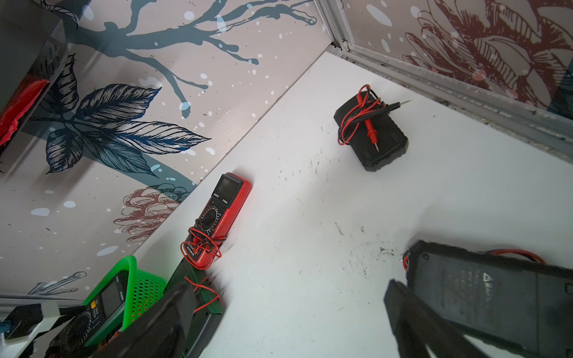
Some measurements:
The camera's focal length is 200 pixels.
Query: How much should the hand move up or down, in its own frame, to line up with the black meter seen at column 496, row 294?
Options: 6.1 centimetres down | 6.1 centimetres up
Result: 6.1 centimetres down
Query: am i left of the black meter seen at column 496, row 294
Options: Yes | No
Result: Yes
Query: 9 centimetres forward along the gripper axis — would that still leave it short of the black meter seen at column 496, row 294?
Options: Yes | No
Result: No
